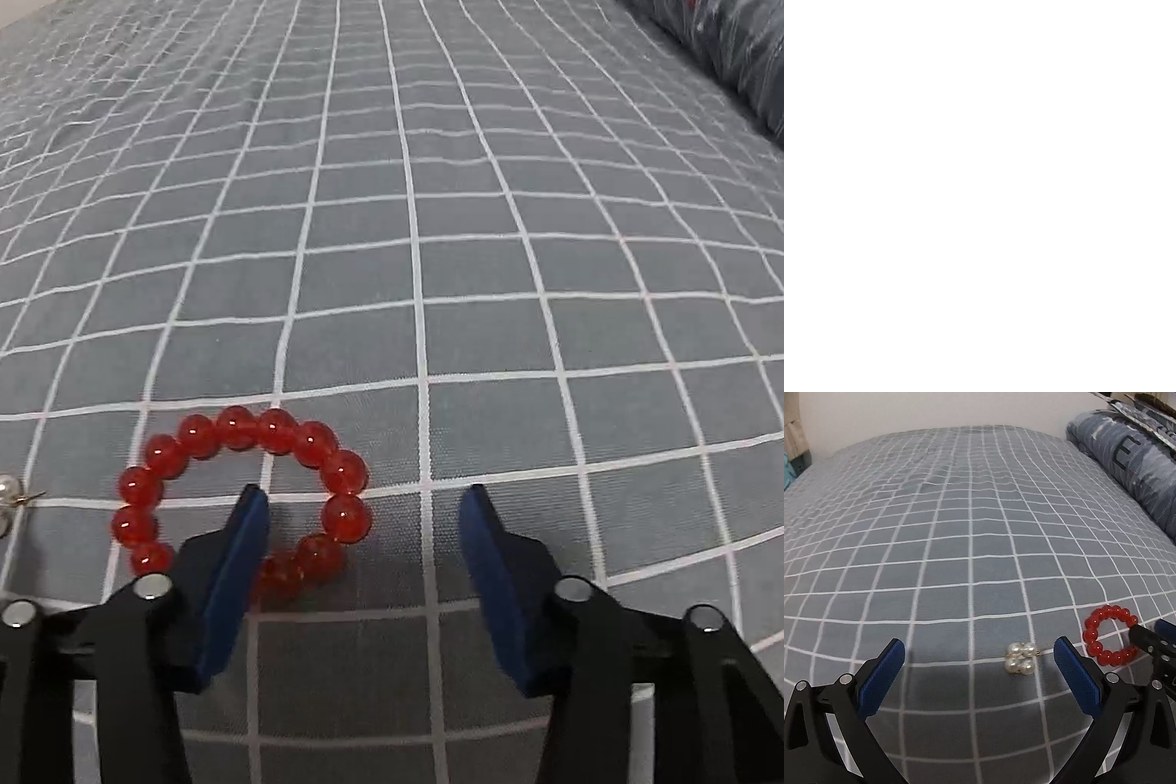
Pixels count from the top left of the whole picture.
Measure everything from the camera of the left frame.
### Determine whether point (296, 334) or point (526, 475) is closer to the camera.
Point (526, 475).

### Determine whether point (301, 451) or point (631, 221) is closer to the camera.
Point (301, 451).

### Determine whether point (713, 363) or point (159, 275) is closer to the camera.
Point (713, 363).

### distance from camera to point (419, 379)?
About 16.1 cm.

